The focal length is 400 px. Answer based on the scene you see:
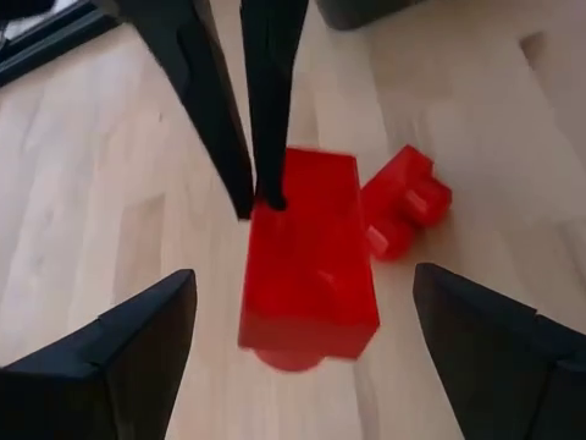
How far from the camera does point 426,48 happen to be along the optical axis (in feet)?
0.981

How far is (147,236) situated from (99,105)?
0.207 metres

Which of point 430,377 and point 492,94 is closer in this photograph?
point 430,377

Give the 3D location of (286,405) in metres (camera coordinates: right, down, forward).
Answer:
(-0.004, 0.107, 0.228)

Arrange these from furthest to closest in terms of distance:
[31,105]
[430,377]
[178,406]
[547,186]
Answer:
[31,105] → [178,406] → [547,186] → [430,377]

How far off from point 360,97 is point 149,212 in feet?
0.646

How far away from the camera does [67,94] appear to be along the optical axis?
1.548 ft

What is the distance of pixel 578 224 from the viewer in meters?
0.216

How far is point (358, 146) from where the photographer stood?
0.285 metres

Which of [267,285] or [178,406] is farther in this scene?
[178,406]

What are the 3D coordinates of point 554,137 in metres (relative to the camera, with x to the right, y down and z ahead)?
(0.150, -0.047, 0.239)

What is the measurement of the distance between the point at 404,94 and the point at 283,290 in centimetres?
23.8

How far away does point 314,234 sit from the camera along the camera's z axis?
0.341 ft

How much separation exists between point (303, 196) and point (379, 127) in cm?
19.1

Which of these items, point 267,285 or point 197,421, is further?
point 197,421

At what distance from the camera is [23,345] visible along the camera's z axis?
0.324 metres

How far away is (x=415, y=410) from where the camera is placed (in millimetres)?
205

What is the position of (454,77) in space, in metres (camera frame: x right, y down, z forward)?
(0.110, -0.097, 0.280)

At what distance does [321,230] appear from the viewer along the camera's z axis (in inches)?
4.13

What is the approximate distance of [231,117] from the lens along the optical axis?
9.9 centimetres

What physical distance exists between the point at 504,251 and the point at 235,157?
0.180m

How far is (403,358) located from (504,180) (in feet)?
0.388

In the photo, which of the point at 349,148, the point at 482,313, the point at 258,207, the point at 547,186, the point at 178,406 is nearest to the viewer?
the point at 482,313
